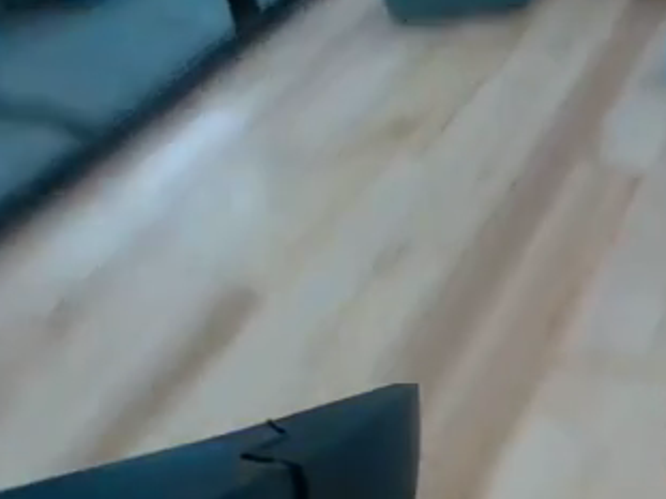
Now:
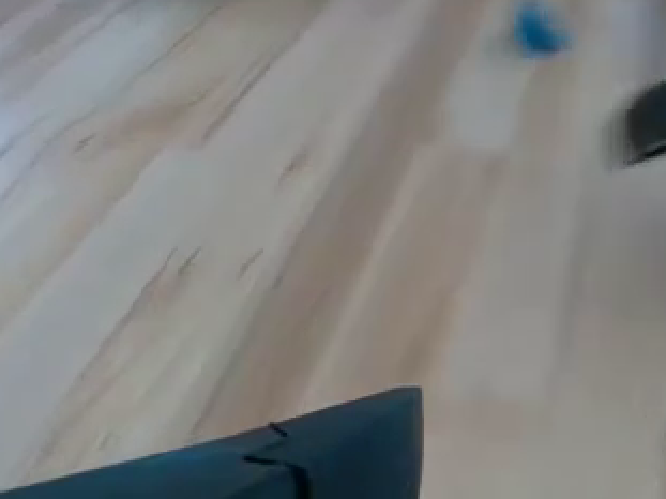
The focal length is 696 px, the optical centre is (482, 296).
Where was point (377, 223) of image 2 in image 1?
[540, 222]
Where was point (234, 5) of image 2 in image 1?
[445, 44]
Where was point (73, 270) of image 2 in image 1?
[331, 244]
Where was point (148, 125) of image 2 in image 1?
[381, 141]
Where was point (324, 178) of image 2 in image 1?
[504, 186]
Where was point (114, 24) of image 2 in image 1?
[358, 61]
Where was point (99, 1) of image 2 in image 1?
[347, 42]
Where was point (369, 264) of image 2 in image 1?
[531, 252]
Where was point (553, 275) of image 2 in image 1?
out of view
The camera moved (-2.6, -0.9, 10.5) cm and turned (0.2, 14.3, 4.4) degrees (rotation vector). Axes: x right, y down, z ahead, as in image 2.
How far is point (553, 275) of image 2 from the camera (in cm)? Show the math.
In image 1: out of view, so can't triangulate
Depth by eye ≈ 30.1 cm
